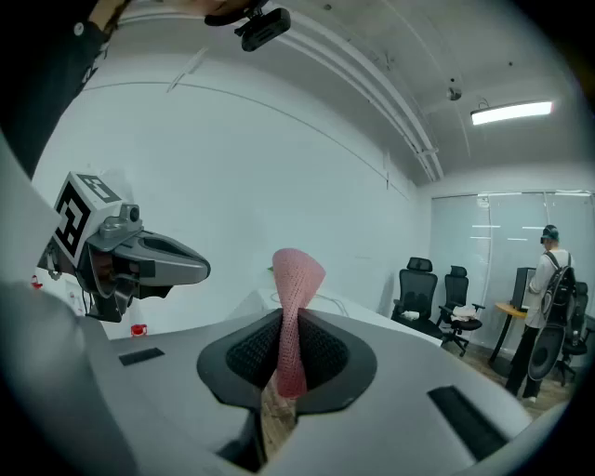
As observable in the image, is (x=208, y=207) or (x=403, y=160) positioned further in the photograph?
(x=403, y=160)

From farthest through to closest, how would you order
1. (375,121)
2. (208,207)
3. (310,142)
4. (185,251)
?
(375,121), (310,142), (208,207), (185,251)

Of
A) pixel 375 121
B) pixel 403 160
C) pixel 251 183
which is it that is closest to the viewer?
pixel 251 183

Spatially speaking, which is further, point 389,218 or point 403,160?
point 403,160

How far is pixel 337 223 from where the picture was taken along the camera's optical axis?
1242 mm

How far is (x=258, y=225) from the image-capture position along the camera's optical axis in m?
0.924

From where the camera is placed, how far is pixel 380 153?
5.236 feet

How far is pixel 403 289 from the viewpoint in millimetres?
1466

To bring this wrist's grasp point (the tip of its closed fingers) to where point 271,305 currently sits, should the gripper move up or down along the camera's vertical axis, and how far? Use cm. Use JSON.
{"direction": "down", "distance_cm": 29.8}

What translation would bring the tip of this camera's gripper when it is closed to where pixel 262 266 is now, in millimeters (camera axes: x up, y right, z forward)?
(-133, -229, 839)

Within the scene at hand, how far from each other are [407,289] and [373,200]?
1196mm

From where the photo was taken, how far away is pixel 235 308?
0.865 m

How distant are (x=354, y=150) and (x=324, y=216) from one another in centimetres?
89.2

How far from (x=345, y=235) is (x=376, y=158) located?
1180 mm

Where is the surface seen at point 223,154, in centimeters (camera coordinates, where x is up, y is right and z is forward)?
(55.2, -47.7, 77.8)

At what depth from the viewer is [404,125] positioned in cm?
118.3

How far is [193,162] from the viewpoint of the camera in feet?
2.291

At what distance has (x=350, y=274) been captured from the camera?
1.367 metres

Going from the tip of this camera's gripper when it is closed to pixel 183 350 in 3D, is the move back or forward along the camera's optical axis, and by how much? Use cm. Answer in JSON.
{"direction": "back", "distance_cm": 6.2}

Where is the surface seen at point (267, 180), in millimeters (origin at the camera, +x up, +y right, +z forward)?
(408, -206, 929)

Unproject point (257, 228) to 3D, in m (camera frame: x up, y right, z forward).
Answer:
(0.074, -0.266, 0.919)

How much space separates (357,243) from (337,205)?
1.481 feet

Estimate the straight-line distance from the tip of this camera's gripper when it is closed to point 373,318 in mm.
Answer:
830

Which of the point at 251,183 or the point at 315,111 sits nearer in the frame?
the point at 251,183

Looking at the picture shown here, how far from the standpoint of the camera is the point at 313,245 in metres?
1.135

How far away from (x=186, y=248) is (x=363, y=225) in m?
1.530

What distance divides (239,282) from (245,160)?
818 millimetres
